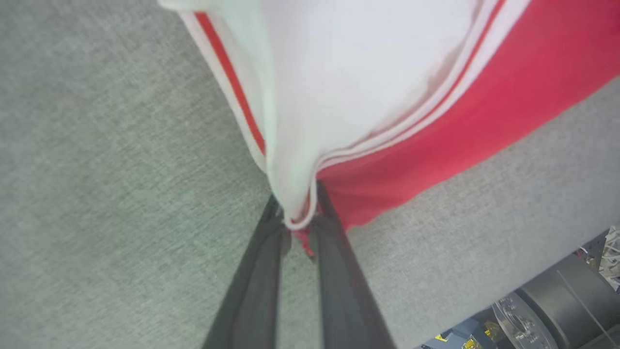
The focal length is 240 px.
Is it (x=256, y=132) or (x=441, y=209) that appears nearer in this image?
(x=256, y=132)

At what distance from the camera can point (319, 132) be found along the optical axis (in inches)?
3.31

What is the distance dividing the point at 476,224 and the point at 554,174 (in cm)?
4.7

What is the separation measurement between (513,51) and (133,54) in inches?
5.27

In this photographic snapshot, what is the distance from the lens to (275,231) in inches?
2.93

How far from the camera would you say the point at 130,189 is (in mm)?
89

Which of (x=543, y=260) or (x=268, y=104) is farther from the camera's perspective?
(x=543, y=260)

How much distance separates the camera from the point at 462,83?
0.086 m

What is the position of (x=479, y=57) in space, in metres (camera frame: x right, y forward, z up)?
(0.060, 0.083, 0.039)

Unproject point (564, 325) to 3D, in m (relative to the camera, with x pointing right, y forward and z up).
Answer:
(0.296, 0.255, -0.188)

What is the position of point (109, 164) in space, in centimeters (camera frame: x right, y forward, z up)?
(-7.5, 8.5, 0.0)

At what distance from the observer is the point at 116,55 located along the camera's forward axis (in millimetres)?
75

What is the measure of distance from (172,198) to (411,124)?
96 millimetres

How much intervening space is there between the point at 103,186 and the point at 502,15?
158mm

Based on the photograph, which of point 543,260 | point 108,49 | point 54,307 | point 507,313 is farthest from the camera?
point 507,313

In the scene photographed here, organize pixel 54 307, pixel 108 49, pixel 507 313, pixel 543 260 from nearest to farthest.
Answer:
pixel 108 49 → pixel 54 307 → pixel 543 260 → pixel 507 313

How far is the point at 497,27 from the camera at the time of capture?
0.080 metres

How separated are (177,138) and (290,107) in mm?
43

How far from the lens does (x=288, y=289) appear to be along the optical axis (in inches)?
4.46

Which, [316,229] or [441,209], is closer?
[316,229]

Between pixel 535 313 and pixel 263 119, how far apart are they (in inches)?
16.63

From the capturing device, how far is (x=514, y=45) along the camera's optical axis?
0.277ft

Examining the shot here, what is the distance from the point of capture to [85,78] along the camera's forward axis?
7.6 cm
